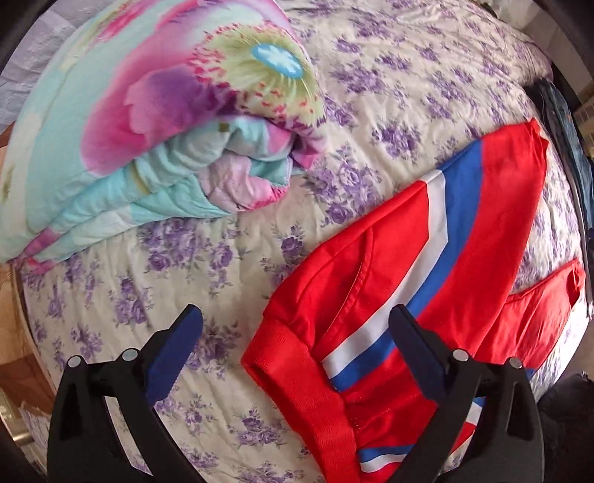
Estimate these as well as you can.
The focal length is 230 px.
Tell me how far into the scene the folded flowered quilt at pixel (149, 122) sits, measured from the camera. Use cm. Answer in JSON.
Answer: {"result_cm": 9.2}
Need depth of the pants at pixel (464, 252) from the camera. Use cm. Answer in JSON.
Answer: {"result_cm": 18.9}
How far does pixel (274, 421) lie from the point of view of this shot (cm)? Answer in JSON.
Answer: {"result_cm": 15.8}
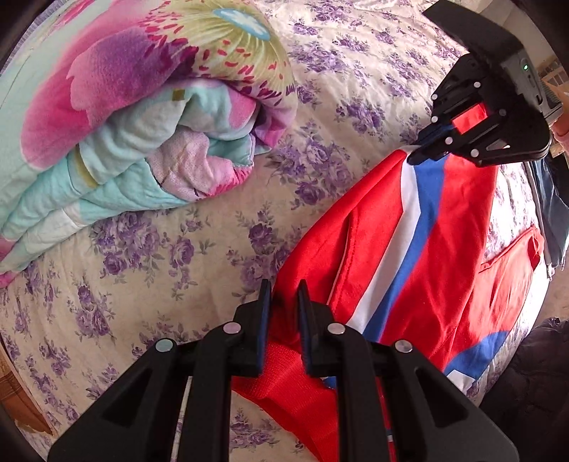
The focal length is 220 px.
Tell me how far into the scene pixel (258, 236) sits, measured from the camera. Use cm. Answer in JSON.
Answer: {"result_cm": 14.9}
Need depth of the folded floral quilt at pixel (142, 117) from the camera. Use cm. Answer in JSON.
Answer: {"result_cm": 7.8}
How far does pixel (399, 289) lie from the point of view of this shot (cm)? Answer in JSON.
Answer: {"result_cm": 15.1}
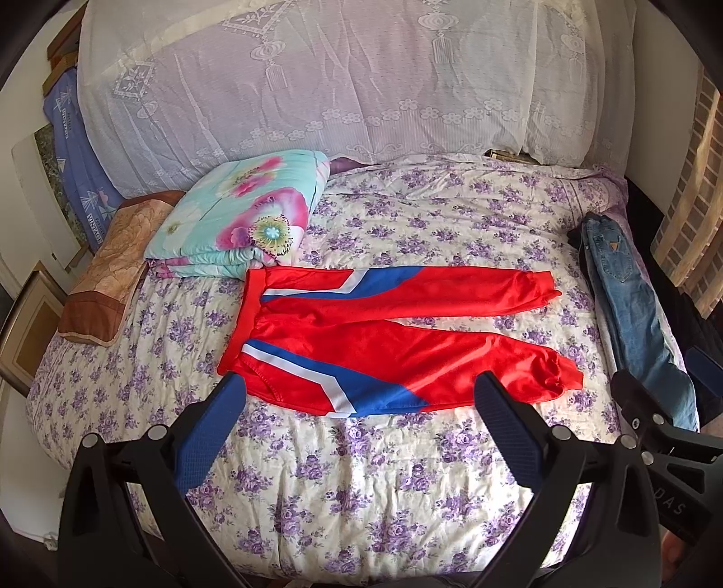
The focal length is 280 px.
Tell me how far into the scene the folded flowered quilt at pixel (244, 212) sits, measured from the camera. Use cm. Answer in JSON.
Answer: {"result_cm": 57.0}
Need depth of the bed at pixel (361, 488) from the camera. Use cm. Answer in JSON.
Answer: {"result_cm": 32.2}
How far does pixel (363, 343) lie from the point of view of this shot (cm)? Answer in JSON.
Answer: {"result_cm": 47.5}
